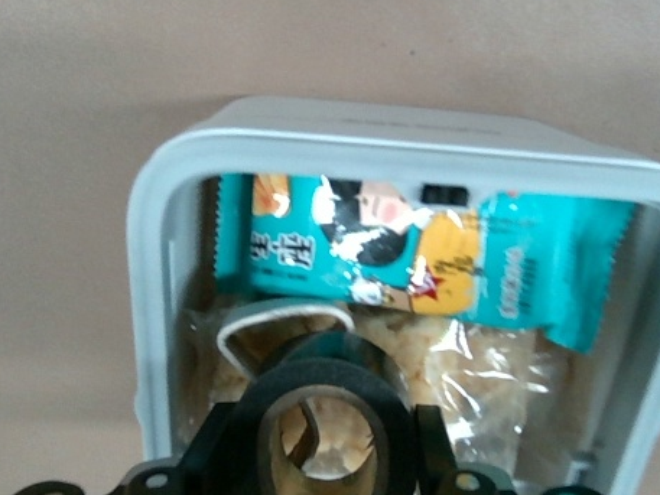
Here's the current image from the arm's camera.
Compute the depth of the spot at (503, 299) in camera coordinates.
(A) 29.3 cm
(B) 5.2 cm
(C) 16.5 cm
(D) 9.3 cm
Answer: (C) 16.5 cm
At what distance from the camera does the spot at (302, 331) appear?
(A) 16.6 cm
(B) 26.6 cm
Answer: (A) 16.6 cm
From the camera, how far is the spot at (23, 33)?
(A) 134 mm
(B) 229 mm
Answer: (B) 229 mm
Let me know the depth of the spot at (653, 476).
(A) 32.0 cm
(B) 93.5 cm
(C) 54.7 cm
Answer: (A) 32.0 cm
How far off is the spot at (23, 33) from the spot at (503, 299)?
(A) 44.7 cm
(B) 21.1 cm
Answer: (B) 21.1 cm
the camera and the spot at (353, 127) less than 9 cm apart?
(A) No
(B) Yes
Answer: (A) No
